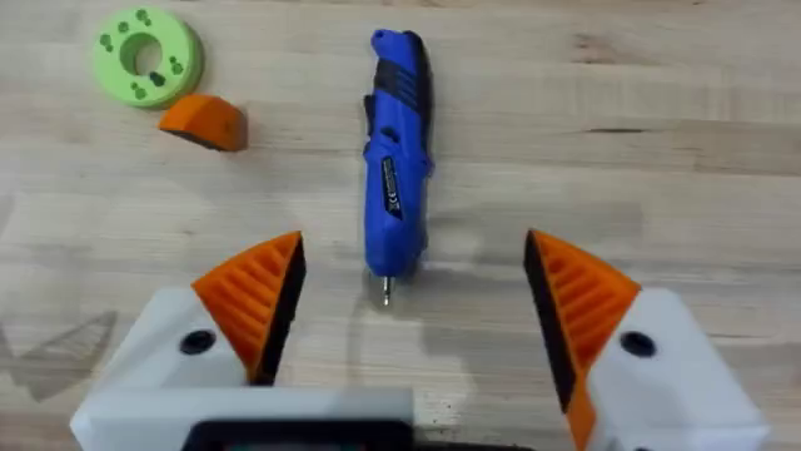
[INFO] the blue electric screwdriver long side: 7.7 inches.
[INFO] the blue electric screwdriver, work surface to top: 1.7 inches.
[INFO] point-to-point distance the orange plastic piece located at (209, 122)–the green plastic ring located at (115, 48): 5.1 inches.
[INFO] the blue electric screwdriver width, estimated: 2.1 inches.
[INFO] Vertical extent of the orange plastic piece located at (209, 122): 3.4 inches.
